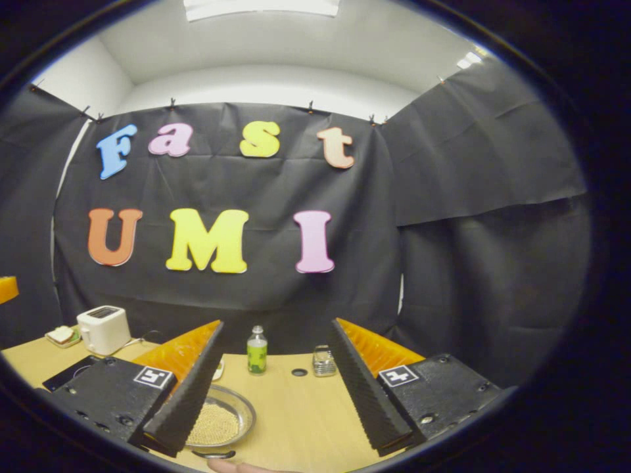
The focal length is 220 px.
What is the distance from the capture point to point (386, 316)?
37.30 inches

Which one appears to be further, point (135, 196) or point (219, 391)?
point (135, 196)

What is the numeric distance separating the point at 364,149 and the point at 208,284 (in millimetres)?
1133

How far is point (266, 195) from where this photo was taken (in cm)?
93.5

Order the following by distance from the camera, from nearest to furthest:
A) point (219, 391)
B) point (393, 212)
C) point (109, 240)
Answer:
point (219, 391) < point (109, 240) < point (393, 212)

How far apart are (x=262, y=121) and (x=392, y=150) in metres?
0.76

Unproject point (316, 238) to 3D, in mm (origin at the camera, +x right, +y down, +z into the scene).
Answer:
(5, 12, 946)

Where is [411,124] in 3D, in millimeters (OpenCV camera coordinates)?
(551, -669, 900)

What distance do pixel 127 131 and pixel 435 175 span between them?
1572 millimetres

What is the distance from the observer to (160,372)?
0.165 ft

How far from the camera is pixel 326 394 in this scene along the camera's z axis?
45.5 cm

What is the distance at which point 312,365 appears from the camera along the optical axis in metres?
0.63

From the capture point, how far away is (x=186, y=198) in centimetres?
82.9

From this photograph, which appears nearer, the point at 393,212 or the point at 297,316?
the point at 297,316

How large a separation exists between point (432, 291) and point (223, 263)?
2.958 ft

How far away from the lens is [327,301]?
91.4 centimetres

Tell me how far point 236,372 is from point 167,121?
1.40m

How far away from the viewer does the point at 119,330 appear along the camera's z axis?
0.45m

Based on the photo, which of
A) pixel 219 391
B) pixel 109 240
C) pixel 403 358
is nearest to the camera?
pixel 403 358

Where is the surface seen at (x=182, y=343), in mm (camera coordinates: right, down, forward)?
(-73, 71, 88)

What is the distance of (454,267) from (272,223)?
79.3 centimetres

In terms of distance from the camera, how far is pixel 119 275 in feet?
2.05
